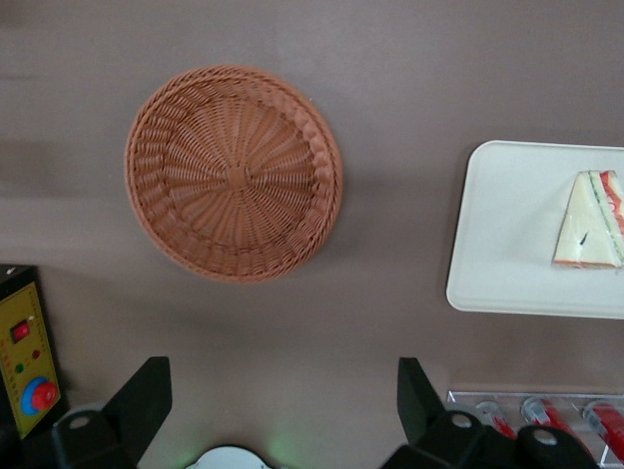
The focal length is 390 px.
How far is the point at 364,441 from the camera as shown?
716mm

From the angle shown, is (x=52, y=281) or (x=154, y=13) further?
(x=52, y=281)

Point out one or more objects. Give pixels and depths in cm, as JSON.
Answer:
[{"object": "tray", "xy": [504, 243], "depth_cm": 58.3}]

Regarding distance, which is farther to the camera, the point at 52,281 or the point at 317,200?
the point at 52,281

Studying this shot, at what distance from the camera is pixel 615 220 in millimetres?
564

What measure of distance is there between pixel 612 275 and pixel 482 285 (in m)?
0.198

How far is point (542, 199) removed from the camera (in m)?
0.560

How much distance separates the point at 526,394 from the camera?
66.6 cm

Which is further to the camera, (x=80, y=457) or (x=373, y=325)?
(x=373, y=325)

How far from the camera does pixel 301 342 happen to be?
656 millimetres

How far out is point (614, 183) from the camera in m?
0.548

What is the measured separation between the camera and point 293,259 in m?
0.557

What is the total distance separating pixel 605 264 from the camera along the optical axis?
1.921 ft

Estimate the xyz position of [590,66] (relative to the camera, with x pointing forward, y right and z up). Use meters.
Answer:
(0.505, 0.366, 0.220)

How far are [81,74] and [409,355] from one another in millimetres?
657

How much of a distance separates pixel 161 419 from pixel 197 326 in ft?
1.774

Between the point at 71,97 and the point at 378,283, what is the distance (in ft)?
1.726

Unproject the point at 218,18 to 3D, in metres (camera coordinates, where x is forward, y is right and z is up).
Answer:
(0.509, -0.123, 0.283)
